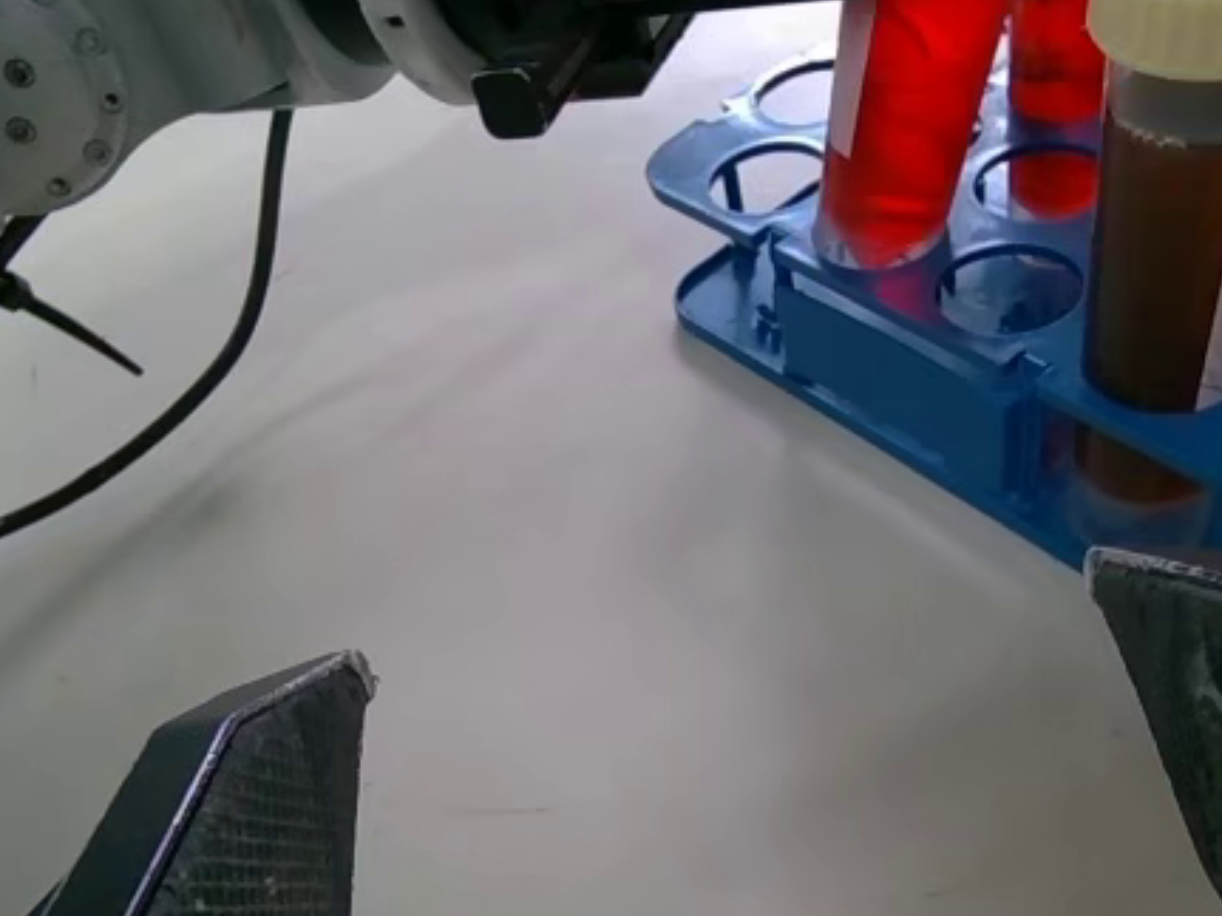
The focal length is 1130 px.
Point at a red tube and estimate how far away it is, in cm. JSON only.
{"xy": [917, 43], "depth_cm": 20.0}
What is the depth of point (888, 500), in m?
0.260
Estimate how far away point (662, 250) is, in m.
0.334
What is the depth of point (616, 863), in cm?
21.3
